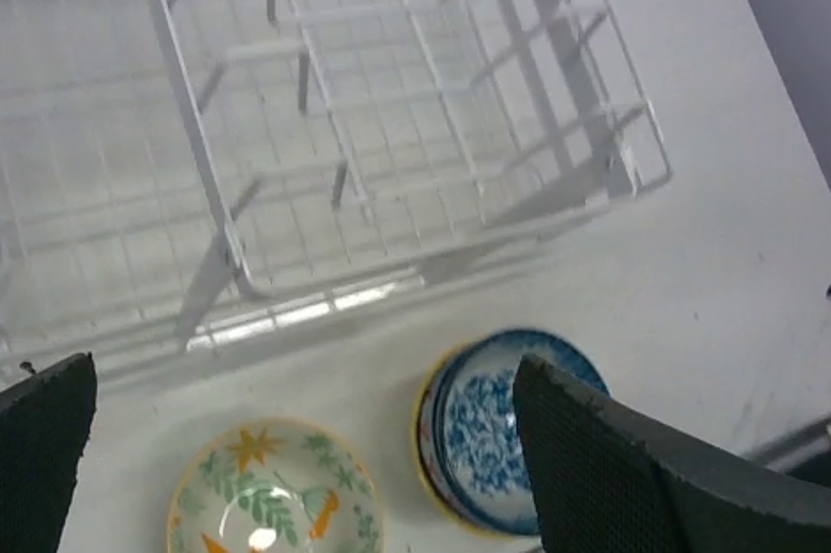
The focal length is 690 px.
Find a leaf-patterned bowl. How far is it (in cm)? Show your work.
Position in the image: (274, 518)
Opposite edges: (168, 537), (381, 537)
Span in pixels = 381 - 168 = 213 px
Real span: about 12.0 cm
Distance = focal length * real span / span in pixels = 690 * 12.0 / 213 = 38.9 cm
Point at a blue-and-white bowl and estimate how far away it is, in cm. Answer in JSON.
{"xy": [478, 447], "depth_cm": 43.5}
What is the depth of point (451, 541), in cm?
45.6
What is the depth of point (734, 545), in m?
0.063
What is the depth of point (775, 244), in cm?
62.0
